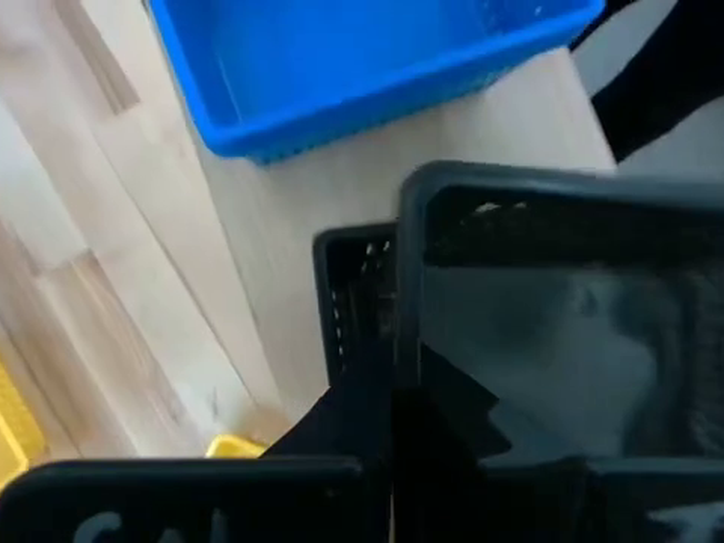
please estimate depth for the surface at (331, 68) 0.234 m
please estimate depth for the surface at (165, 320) 0.353 m
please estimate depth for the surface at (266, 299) 0.221 m
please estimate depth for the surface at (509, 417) 0.069 m
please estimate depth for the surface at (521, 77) 0.249 m
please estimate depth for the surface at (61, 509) 0.035 m
